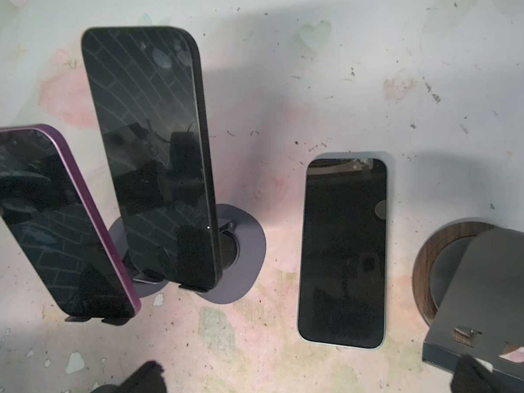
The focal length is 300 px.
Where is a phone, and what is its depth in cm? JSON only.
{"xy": [21, 160], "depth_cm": 18.4}
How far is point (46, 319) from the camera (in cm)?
29.9
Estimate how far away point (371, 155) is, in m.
0.271
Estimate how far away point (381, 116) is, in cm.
27.6
